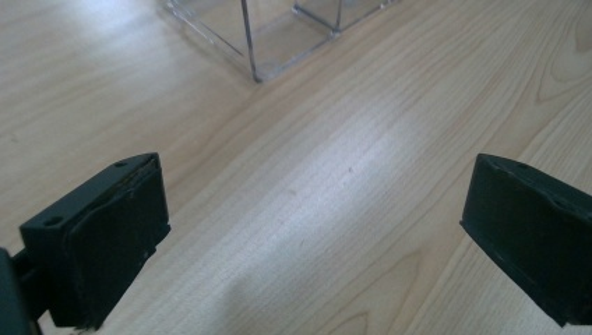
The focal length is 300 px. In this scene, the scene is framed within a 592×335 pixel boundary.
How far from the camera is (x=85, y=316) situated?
0.062 meters

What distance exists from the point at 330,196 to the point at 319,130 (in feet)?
0.146

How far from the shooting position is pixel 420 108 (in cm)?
19.6

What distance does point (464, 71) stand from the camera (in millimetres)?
213

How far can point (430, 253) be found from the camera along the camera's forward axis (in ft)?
0.482

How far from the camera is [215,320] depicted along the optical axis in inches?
5.20

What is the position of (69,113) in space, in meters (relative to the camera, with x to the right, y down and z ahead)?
(-0.146, -0.035, 0.193)

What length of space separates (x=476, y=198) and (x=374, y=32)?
7.41 inches

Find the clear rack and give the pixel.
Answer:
(279, 35)

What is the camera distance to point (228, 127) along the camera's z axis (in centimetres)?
18.7

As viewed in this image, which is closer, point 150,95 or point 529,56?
point 150,95

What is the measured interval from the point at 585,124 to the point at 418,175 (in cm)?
11.8

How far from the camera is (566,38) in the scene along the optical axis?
0.232m

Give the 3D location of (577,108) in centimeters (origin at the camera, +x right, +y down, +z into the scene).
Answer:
(18.3, -3.9, 19.5)

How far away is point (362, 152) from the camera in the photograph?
177 mm

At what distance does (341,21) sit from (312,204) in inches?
6.42

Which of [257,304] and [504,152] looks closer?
[257,304]
